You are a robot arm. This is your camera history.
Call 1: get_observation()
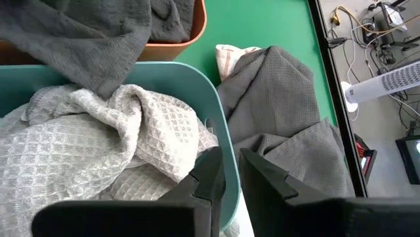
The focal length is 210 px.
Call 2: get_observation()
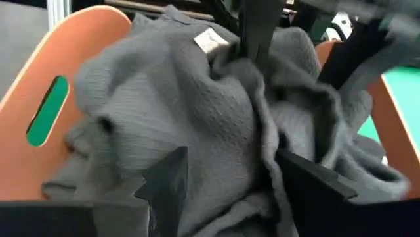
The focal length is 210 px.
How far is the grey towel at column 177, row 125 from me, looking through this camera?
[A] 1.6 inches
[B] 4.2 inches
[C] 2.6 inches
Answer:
[B]
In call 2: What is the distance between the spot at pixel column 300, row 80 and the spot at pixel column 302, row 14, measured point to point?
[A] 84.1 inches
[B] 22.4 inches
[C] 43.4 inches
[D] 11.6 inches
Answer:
[D]
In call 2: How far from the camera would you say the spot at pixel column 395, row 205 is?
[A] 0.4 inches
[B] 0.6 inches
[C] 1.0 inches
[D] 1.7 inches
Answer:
[D]
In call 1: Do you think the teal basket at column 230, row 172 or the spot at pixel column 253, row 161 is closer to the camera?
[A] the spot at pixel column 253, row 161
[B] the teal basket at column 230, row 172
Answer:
[A]
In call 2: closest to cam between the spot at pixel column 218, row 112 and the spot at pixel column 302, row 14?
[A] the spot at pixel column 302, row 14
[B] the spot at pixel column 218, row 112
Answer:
[B]
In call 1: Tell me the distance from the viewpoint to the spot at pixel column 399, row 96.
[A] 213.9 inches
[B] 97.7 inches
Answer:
[B]
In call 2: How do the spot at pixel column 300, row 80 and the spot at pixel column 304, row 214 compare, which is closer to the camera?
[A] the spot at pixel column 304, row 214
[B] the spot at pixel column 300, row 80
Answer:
[A]
